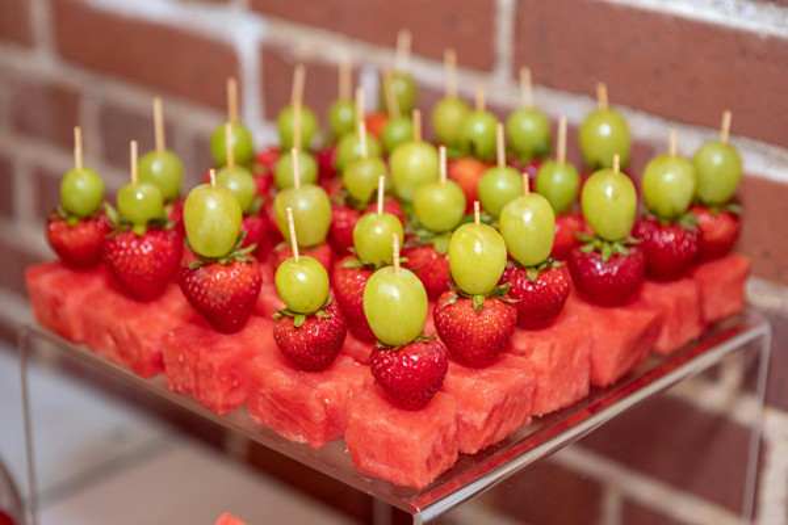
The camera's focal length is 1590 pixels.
### What's the skewered fruit appetizer at [476, 297]'s width, in centimeters?
3.0 cm

### Any idea how wide the green grape at [395, 306] is, in centimeters?
2.4 cm

### What's the straight distance from the green grape at [395, 306] over to the skewered fruit appetizer at [476, 297], in centimeters?
4.2 cm

